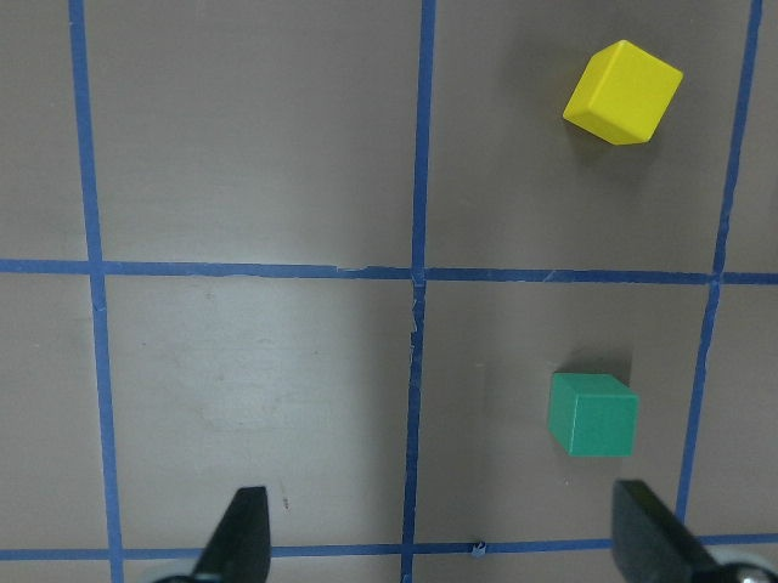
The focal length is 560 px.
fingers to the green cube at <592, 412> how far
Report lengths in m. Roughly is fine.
roughly 0.29 m
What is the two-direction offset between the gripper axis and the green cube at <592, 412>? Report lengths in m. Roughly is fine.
right: 0.14 m, down: 0.06 m
